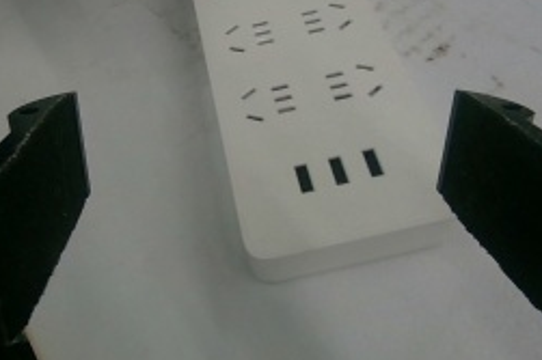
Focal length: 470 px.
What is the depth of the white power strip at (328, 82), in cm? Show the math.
Actual size ≈ 8.5 cm
Opposite edges: (217, 105), (403, 67)
Size in pixels = √((403 - 217)² + (105 - 67)²) = 190 px
Distance = focal length × actual size / size in pixels = 470 × 8.5 / 190 = 21.0 cm
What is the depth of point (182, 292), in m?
0.201
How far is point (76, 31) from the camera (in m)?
0.296
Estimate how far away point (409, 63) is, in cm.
24.7
